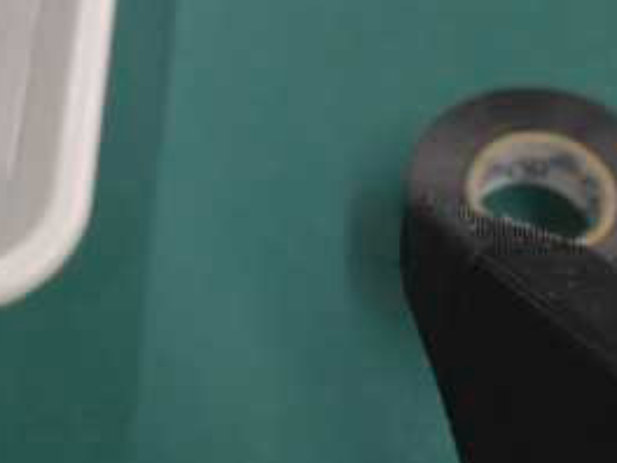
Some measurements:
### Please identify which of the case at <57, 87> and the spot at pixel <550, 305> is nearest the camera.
The spot at pixel <550, 305>.

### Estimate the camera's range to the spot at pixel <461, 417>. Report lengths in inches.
Approximately 5.9 in.

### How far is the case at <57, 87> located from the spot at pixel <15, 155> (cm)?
Approximately 2.9 cm.

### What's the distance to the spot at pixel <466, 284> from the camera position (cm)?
Approximately 14.6 cm.

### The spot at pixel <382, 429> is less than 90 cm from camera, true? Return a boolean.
True

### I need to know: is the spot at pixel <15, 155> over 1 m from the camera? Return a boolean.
False

